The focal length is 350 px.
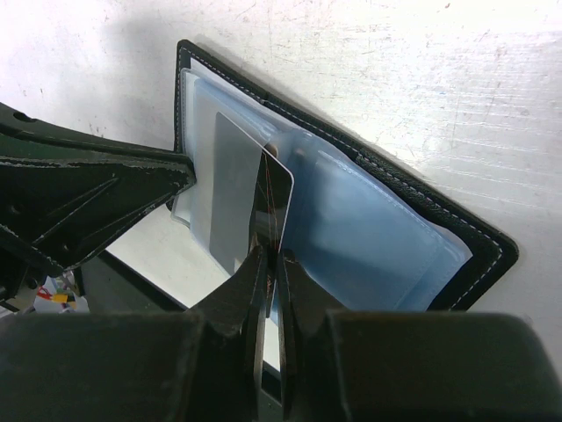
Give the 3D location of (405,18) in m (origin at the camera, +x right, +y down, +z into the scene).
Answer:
(0.037, -0.056, 0.101)

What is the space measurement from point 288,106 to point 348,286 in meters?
0.072

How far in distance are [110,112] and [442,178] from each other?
0.727 ft

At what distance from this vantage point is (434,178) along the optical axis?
0.110m

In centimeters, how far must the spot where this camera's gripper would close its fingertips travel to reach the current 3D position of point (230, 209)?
3.2

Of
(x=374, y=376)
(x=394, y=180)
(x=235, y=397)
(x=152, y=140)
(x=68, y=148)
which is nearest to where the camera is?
(x=374, y=376)

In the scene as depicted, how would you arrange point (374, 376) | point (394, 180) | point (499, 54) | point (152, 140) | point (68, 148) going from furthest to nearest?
point (152, 140), point (68, 148), point (394, 180), point (499, 54), point (374, 376)

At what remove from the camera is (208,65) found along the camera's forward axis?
150 mm

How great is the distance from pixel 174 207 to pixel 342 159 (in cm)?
12.7

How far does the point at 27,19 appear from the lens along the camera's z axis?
0.286 meters

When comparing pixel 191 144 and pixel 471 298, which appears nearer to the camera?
pixel 471 298

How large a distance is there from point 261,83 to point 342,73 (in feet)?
0.128

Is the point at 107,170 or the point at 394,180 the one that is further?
the point at 107,170

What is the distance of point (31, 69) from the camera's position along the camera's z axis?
316 mm

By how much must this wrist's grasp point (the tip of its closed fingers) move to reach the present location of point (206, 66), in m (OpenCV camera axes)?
(-0.029, -0.081, 0.001)

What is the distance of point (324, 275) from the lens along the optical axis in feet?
0.452

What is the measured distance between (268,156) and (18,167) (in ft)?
0.359

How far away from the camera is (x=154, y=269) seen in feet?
0.888

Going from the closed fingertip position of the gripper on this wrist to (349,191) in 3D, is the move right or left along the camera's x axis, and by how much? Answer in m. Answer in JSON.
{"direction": "right", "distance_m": 0.027}

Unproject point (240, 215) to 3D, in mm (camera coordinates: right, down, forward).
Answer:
(-18, 3, 161)

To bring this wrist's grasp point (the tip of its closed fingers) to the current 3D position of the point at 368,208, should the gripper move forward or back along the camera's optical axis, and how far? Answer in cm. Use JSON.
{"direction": "back", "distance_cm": 3.4}

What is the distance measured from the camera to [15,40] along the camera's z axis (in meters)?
0.318

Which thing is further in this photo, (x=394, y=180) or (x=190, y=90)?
(x=190, y=90)

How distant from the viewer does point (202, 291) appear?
0.232 meters

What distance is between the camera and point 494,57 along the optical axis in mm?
90

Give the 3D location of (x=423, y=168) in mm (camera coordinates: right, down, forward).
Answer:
(46, -13, 111)

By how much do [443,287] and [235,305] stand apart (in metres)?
0.070
